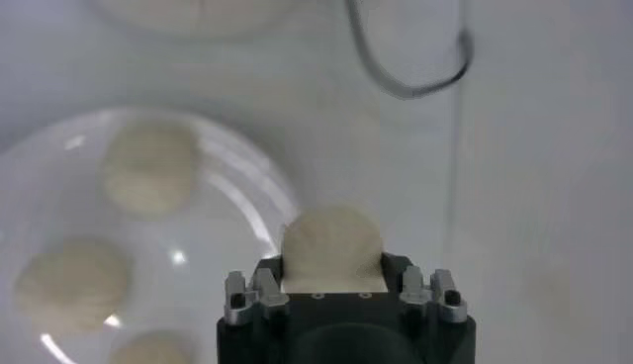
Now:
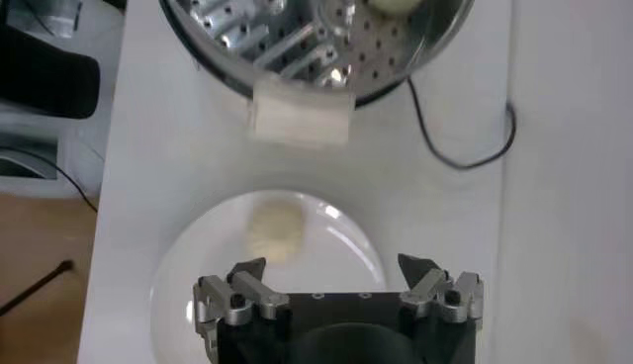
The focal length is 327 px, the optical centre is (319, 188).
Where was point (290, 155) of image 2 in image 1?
[175, 62]
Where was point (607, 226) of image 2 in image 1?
[563, 171]
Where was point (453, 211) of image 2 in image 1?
[396, 148]
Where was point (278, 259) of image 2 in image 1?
[157, 205]
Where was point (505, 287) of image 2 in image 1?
[456, 240]
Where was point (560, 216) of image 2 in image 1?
[516, 158]
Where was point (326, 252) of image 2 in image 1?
[228, 196]
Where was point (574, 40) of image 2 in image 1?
out of view
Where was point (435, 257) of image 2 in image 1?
[374, 205]
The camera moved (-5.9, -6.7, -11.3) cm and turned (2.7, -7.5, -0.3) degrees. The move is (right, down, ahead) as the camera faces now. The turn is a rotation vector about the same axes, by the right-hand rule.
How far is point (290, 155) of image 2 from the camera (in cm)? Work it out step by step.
Match in image 1: (175, 62)
Lens distortion: small
Corrected for the turn = (175, 62) rotated by (-2.7, 7.5, 0.3) degrees = (226, 84)
Disparity in y = 84 - 155 = -71 px
Pixels from centre = 84 - 188 = -104 px
Depth = (focal length * move down - pixels from centre * move ahead) / disparity = (327 * (-6.7) - (-104) * (-11.3)) / (-71) = (-2190.9 - 1175.2) / (-71) = -3366.1 / (-71) = 47.4 cm
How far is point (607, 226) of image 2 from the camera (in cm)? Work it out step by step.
Match in image 1: (563, 171)
Lens distortion: small
Corrected for the turn = (563, 171) rotated by (-2.7, 7.5, 0.3) degrees = (637, 187)
Disparity in y = 187 - 226 = -39 px
Pixels from centre = 187 - 188 = -1 px
Depth = (focal length * move down - pixels from centre * move ahead) / disparity = (327 * (-6.7) - (-1) * (-11.3)) / (-39) = (-2190.9 - 11.3) / (-39) = -2202.2 / (-39) = 56.5 cm
